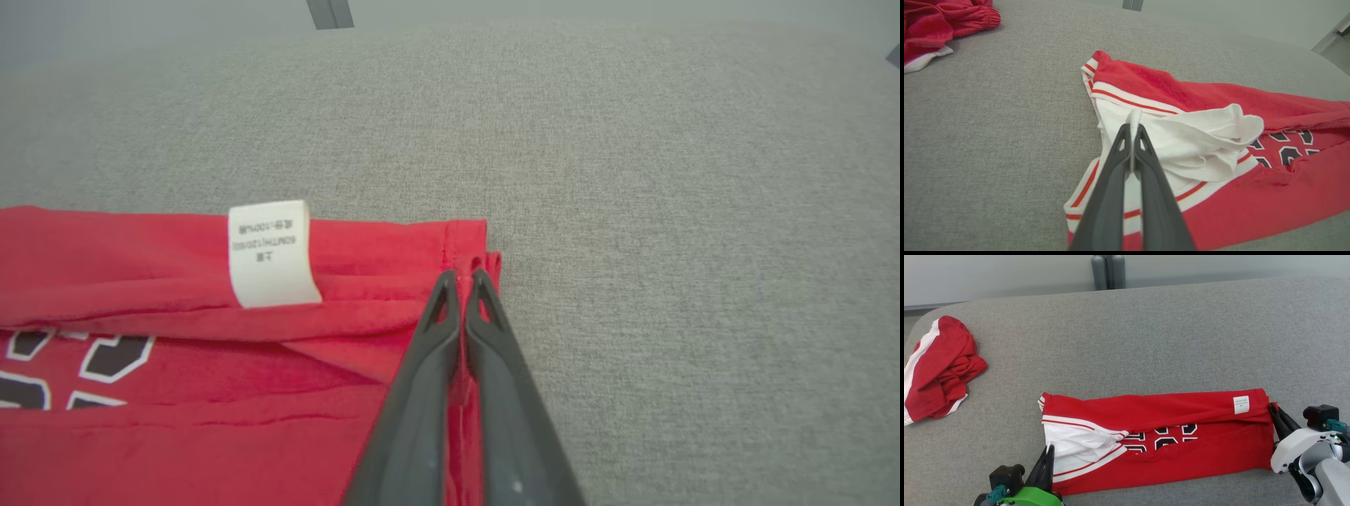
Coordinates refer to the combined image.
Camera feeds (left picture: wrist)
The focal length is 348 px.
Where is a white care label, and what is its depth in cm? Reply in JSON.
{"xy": [270, 254], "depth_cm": 10.1}
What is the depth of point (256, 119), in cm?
22.4
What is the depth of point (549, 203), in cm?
16.9
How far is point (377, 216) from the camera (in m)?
0.17
